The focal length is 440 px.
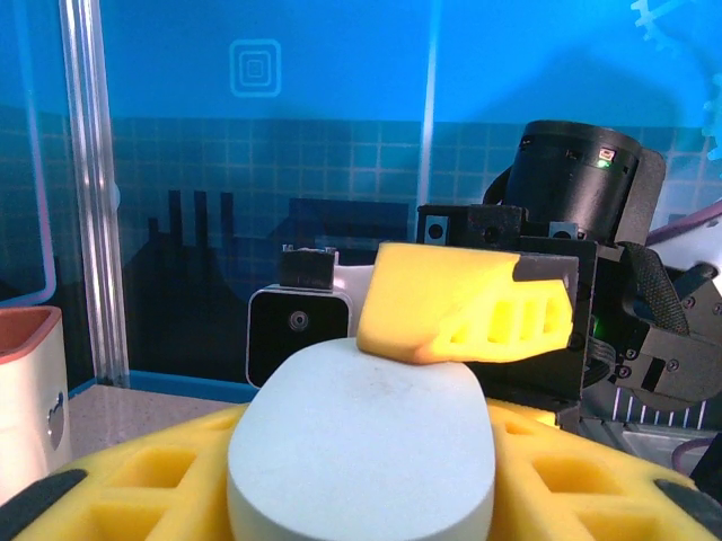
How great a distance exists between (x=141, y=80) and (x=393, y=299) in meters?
0.701

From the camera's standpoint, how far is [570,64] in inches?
21.57

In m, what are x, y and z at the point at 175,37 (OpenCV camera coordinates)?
(-0.265, -0.332, 0.621)

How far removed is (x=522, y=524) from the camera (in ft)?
0.182

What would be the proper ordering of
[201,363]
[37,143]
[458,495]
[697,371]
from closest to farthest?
[458,495] < [697,371] < [37,143] < [201,363]

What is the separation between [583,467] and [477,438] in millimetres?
17

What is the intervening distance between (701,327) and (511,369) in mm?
137

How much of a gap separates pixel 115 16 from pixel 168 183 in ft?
0.806

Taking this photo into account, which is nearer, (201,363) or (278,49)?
(278,49)

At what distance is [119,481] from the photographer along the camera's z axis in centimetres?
6.1

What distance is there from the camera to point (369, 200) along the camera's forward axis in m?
0.621

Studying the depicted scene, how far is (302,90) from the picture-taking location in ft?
1.990

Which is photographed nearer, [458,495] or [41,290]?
[458,495]

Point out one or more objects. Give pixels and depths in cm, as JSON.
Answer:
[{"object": "case", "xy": [361, 441], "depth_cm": 6.5}]

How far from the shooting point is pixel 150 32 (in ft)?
2.052

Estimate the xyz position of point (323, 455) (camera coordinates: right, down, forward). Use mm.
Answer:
(-5, 26, 62)

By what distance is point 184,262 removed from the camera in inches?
27.18

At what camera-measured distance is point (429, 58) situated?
22.54 inches
